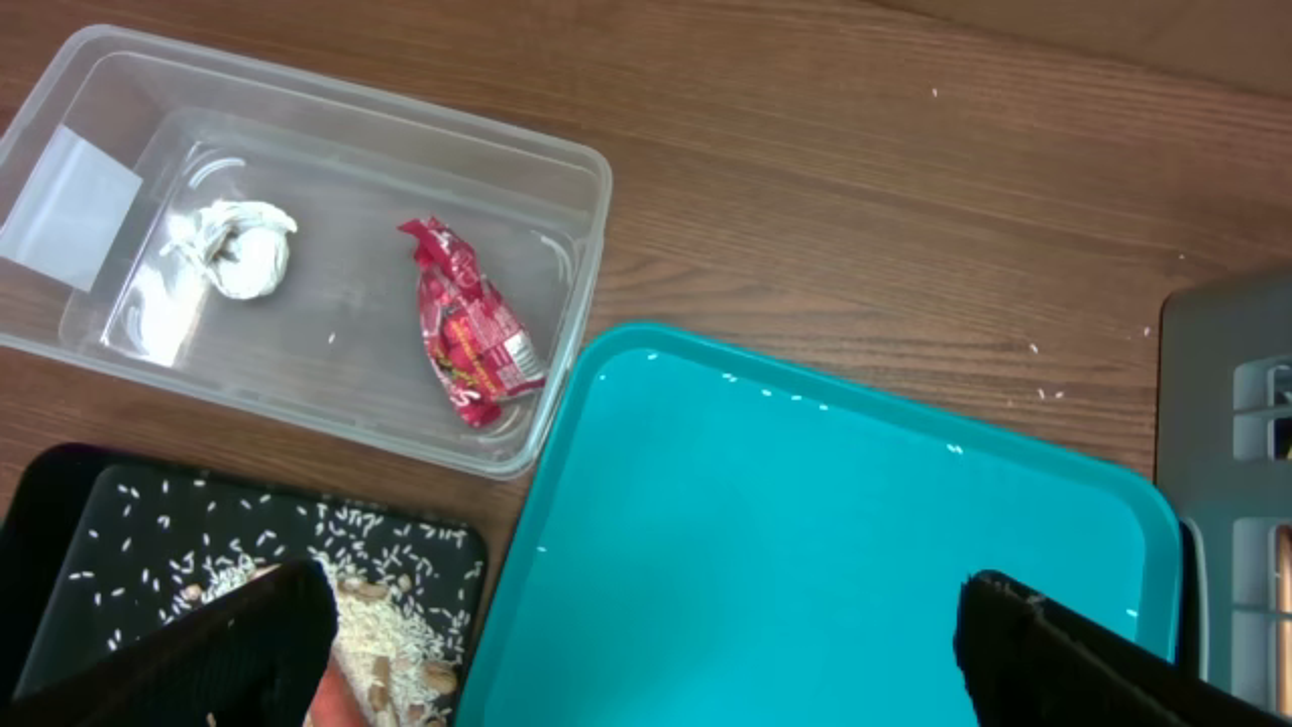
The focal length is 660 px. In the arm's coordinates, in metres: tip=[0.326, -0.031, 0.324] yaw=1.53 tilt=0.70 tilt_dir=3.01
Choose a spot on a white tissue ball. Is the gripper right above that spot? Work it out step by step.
White tissue ball: pixel (245, 249)
Where the gripper would land: (604, 541)
Offset right in the picture: about -0.231 m
Offset up in the picture: about 0.176 m
Picture right, in the arm's axes = (cos(yaw), sin(yaw)) = (cos(1.53), sin(1.53)) = (0.041, 0.999)
Picture up, in the arm's axes = (-sin(yaw), cos(yaw)) = (-0.999, 0.041)
Move = offset right * picture right + offset up * picture up = -0.231 * (0.041, 0.999) + 0.176 * (-0.999, 0.041) = (-0.185, -0.224) m
Target = tip + move = (0.326, -0.031) + (-0.185, -0.224) = (0.141, -0.255) m
Distance to move = sqrt((-0.185)^2 + (-0.224)^2) = 0.291 m
Lined up (within 0.02 m)? 0.291 >= 0.02, so no
